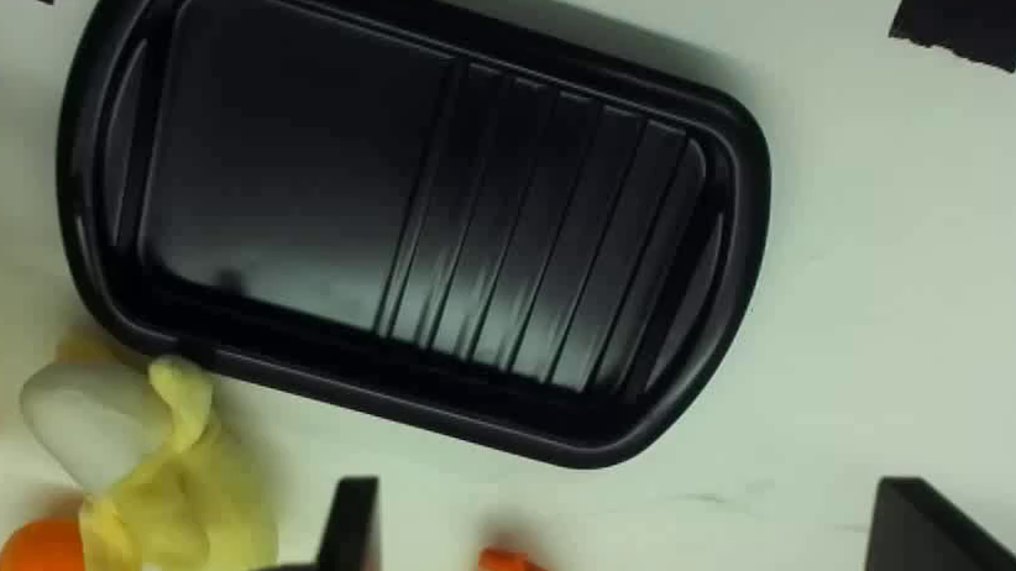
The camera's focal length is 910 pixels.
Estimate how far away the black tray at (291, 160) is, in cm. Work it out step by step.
True size: about 26.2 cm
Edge pixels: (61, 110), (751, 296)
Size in the image = sqrt((751 - 61)^2 + (296 - 110)^2) = 715 px
Distance from the camera = focal length * true size / size in the image = 910 * 26.2 / 715 = 33.3 cm
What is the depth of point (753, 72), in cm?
33.3
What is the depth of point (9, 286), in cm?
37.0
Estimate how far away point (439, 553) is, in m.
0.421
